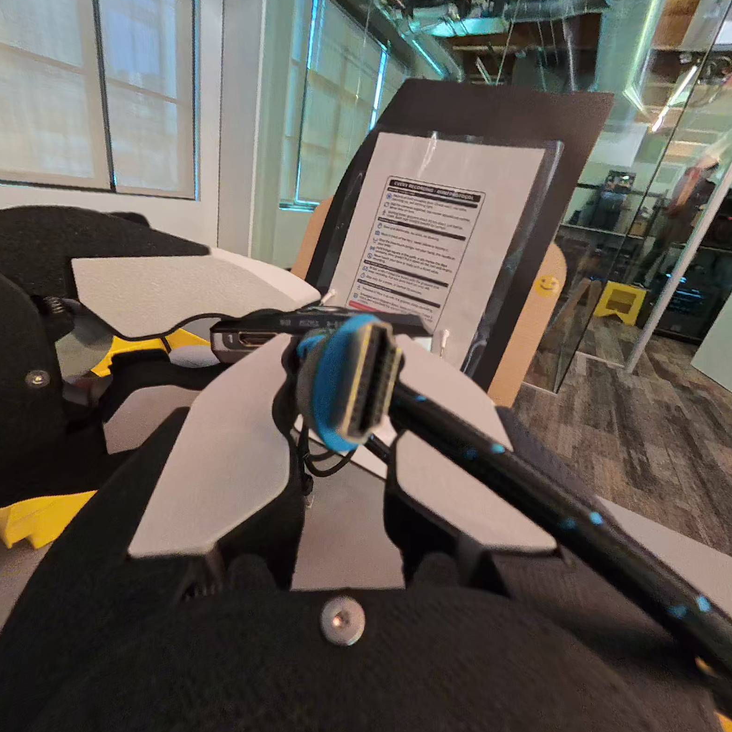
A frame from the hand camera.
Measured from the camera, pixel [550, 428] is 89.6 in away.
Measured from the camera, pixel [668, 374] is 146.2 in away.
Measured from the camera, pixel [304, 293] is 6.2 in away.
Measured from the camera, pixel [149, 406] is 5.2 in away.
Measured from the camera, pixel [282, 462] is 3.1 in away.
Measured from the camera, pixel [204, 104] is 116.9 in away.
